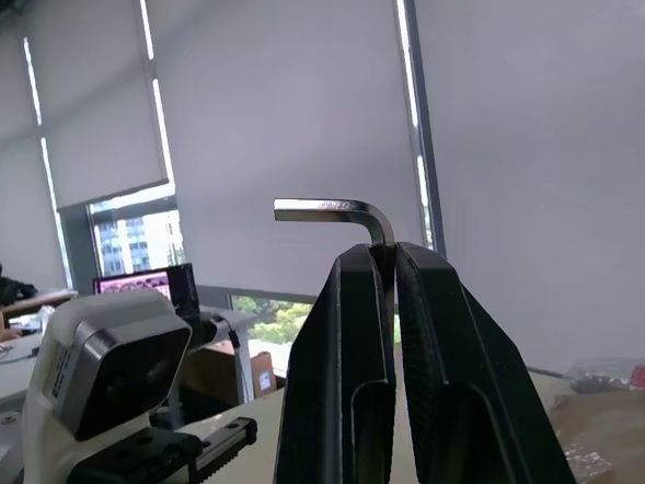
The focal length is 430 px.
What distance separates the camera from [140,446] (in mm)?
156

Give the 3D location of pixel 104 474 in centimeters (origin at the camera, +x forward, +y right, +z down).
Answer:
(13.9, -7.0, 7.4)

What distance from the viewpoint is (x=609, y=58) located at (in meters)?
0.620

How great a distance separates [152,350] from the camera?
0.150 meters

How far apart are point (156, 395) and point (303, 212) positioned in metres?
0.106

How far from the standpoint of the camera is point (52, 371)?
0.457ft

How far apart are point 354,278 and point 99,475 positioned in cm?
12.0

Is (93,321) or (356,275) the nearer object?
(356,275)

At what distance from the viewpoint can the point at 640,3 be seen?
22.76 inches

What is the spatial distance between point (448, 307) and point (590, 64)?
74.2cm

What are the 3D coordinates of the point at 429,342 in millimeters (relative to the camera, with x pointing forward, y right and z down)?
(64, 16, 15)

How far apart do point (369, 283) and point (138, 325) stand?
101 mm

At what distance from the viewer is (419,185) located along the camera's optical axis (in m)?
0.908

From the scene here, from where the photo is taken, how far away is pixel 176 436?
16.6 centimetres

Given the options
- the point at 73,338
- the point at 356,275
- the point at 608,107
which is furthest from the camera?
the point at 608,107

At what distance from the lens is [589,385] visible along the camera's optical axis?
0.485m

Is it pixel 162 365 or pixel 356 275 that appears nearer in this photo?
pixel 356 275

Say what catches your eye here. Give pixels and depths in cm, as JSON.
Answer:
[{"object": "hex key", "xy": [344, 211], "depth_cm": 10.2}]
